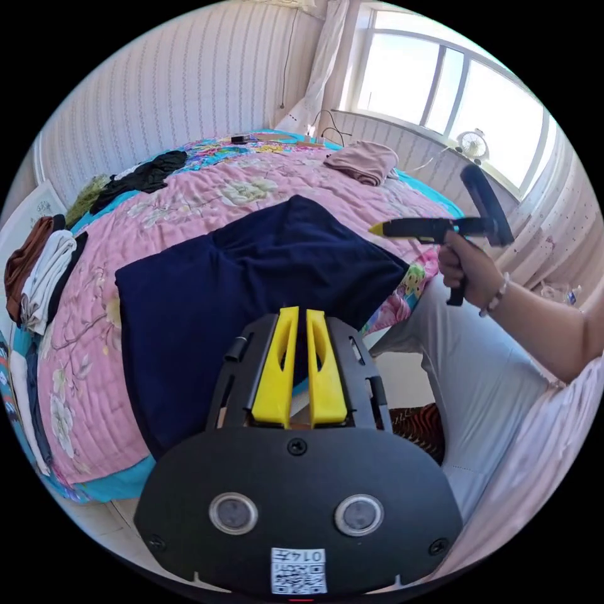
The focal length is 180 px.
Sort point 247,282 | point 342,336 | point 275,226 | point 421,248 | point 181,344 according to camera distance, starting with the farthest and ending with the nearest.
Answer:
point 421,248
point 275,226
point 247,282
point 181,344
point 342,336

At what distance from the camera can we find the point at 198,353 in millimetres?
194

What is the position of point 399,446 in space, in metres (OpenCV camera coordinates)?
(0.032, 0.047, 0.044)

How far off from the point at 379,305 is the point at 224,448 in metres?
0.287

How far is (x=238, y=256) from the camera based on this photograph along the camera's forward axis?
0.915 ft

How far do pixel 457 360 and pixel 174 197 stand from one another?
2.695 ft

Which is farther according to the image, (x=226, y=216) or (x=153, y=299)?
(x=226, y=216)

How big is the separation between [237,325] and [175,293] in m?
0.117

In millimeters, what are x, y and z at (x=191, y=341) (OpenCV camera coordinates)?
(-146, 44, 198)

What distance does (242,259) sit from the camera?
271 millimetres

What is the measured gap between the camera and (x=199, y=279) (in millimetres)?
242

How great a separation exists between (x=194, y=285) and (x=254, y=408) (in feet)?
0.781

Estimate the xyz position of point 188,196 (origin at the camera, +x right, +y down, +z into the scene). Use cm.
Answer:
(-35.2, -33.3, 40.2)

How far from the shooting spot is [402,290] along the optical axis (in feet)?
1.100

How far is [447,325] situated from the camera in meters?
0.292

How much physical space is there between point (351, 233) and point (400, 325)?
0.299m

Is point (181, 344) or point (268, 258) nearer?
point (181, 344)

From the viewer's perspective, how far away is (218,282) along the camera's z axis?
0.244 meters

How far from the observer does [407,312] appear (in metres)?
0.356

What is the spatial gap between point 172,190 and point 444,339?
85.1cm

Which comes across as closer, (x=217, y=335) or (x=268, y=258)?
(x=217, y=335)

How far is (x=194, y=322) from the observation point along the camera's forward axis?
21.0cm

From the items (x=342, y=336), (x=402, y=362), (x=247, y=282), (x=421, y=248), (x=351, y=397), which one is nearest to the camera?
(x=351, y=397)
